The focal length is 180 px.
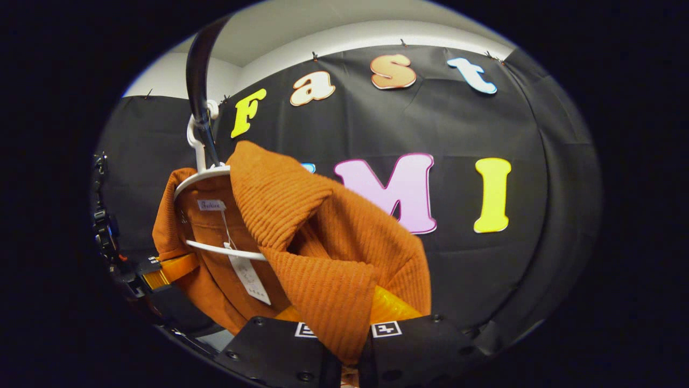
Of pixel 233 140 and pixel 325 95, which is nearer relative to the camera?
pixel 325 95

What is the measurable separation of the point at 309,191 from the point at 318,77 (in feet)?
2.696

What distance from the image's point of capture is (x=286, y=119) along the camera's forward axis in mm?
659

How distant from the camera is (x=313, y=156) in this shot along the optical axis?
633 mm

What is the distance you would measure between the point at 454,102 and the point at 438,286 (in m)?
0.785

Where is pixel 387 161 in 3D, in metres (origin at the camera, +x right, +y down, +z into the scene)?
(0.136, -0.138, 0.538)

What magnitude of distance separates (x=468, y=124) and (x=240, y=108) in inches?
45.35

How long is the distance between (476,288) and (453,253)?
0.246 m

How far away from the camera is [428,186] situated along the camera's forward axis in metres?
0.493

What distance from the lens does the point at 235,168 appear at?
0.338 feet

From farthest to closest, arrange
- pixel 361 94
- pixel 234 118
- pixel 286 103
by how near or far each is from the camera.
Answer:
pixel 234 118
pixel 286 103
pixel 361 94

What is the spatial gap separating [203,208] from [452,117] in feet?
2.276

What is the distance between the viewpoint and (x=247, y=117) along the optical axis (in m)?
0.726

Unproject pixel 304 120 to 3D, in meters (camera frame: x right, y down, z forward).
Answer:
(-0.172, -0.370, 0.634)

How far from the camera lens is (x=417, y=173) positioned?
0.503 metres

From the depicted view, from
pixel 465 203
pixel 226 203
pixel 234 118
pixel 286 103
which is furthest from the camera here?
pixel 234 118

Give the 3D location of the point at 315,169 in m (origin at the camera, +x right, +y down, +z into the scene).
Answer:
(-0.117, -0.124, 0.632)

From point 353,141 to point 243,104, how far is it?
0.773 metres

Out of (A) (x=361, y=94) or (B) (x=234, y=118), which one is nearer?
(A) (x=361, y=94)

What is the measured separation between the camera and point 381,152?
0.543 meters

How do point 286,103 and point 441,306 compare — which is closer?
point 441,306

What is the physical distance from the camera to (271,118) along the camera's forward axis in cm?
68.0

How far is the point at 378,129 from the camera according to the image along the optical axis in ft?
1.780
